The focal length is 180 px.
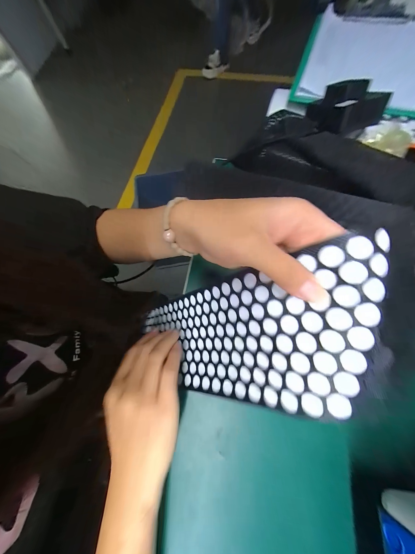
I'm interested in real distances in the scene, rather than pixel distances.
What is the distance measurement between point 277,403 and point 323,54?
61.9 cm

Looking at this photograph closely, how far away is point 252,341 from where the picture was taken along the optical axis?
0.140 m

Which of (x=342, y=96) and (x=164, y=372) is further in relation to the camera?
(x=342, y=96)

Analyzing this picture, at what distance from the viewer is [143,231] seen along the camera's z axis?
18.2 cm

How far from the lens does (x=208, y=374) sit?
17.5 centimetres

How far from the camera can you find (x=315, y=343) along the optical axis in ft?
0.360

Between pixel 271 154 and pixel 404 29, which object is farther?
pixel 404 29

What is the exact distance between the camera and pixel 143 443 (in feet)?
0.494

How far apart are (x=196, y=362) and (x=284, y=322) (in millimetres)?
113

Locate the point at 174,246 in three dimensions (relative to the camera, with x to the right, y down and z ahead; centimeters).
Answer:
(-2.9, -2.8, 16.1)

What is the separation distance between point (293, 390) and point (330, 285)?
7.1cm

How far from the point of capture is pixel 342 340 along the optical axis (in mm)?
101

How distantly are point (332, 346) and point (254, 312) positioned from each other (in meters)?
0.051

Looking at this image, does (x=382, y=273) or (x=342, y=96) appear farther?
(x=342, y=96)

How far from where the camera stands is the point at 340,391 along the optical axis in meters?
0.102

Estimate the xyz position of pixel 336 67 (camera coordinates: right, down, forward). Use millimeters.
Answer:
(281, -456, 390)

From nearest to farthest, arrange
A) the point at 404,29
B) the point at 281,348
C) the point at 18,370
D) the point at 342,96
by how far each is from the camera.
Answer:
1. the point at 281,348
2. the point at 18,370
3. the point at 342,96
4. the point at 404,29

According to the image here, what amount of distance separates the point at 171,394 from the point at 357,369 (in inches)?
5.47

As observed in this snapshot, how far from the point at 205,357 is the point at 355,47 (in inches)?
27.33

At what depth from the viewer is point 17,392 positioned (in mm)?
145

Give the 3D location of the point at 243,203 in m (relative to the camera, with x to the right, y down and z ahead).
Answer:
(0.024, -0.048, 0.116)

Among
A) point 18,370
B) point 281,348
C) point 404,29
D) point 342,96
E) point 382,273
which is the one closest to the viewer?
point 382,273

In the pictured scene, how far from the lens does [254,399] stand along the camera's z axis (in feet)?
0.446
